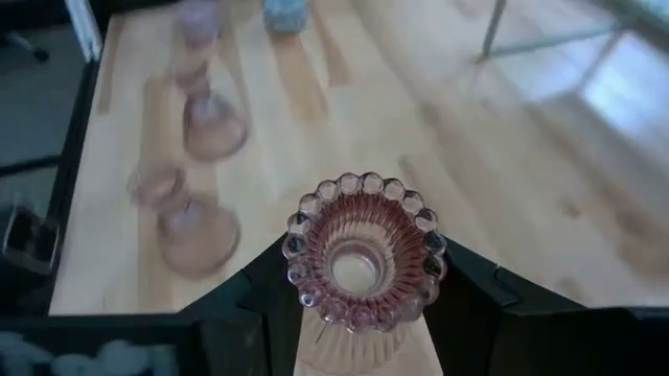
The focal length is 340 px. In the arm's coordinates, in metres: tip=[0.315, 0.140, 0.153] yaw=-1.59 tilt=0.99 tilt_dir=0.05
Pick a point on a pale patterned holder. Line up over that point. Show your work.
Pale patterned holder: pixel (366, 244)
Going straight down, the gripper lands at: (365, 244)
Offset right in the image ≈ 0.000 m
Offset up in the image ≈ -0.010 m
Image right, in the arm's axes = (cos(yaw), sin(yaw)) = (cos(-1.59), sin(-1.59)) = (-0.019, -1.000)
Image up, in the arm's axes = (-sin(yaw), cos(yaw)) = (1.000, -0.019)
Move = offset right × image right + offset up × image up = 0.000 × (-0.019, -1.000) + (-0.010) × (1.000, -0.019) = (-0.010, 0.000) m
Goal = tip + move = (0.315, 0.140) + (-0.010, 0.000) = (0.305, 0.140) m
Length of the move = √((-0.010)² + 0.000²) = 0.010 m
Already lined up (within 0.02 m)? 0.010 < 0.02, so yes
